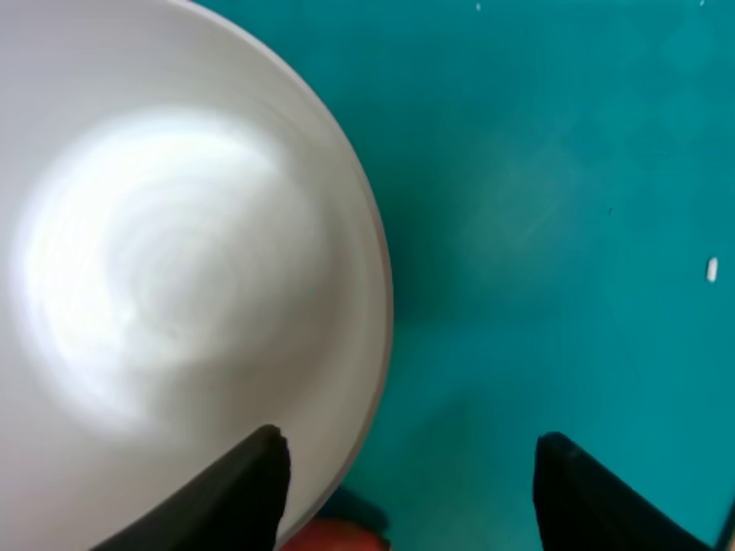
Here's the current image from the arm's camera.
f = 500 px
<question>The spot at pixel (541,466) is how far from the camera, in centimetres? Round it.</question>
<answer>Approximately 9 centimetres.</answer>
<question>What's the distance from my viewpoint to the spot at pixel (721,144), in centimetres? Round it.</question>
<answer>Approximately 13 centimetres.</answer>
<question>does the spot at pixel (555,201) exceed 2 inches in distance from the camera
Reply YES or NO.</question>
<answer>YES.</answer>
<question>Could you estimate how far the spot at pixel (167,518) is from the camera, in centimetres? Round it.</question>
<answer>Approximately 6 centimetres.</answer>
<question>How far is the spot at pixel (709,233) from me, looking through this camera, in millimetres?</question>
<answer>Approximately 130 millimetres.</answer>
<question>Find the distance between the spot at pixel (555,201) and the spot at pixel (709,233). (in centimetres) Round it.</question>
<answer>Approximately 4 centimetres.</answer>
